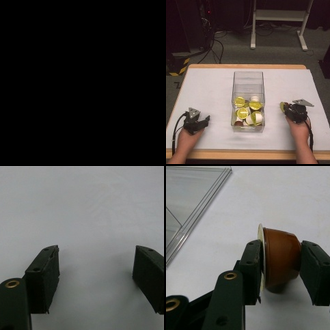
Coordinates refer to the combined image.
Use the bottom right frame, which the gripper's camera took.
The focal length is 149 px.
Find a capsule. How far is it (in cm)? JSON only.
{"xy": [279, 259], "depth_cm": 9.4}
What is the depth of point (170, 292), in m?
0.143
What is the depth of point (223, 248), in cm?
16.7
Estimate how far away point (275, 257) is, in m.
0.093
